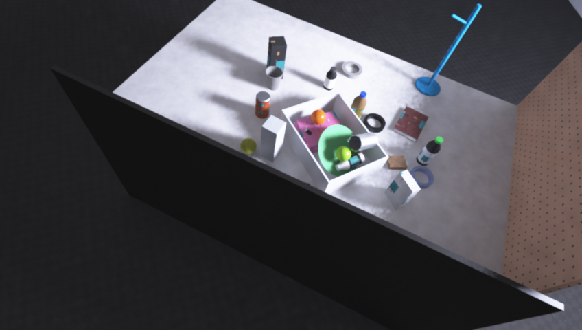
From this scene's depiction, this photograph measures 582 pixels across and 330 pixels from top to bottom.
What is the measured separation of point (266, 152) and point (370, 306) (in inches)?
37.80

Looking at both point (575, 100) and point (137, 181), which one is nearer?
point (575, 100)

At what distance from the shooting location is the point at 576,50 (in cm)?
151.9

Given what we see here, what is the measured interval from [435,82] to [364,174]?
0.813 metres

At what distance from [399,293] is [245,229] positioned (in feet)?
2.470

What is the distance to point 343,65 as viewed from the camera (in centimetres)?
181.7

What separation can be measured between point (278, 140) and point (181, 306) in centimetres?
109.4

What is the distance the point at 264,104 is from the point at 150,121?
0.497m

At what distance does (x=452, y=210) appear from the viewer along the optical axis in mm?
1439

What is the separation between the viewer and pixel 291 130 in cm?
145.1

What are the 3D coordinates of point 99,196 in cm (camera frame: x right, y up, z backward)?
(-117.8, -19.2, -205.6)

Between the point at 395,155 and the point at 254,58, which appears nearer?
the point at 395,155

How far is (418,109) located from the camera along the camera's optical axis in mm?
1742

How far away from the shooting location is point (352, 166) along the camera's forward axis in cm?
142.6

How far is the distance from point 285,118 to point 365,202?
1.635ft

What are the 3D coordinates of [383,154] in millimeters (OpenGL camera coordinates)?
(391, 45, -1417)

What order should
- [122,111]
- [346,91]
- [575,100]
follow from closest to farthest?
1. [122,111]
2. [575,100]
3. [346,91]

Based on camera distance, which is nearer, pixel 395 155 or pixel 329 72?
pixel 395 155

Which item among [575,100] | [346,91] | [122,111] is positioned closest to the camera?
[122,111]

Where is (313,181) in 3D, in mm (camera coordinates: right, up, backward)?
(98, -72, -1425)

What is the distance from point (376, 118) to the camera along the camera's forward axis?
166.2 cm

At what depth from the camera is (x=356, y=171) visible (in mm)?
1348

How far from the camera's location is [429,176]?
1499 mm
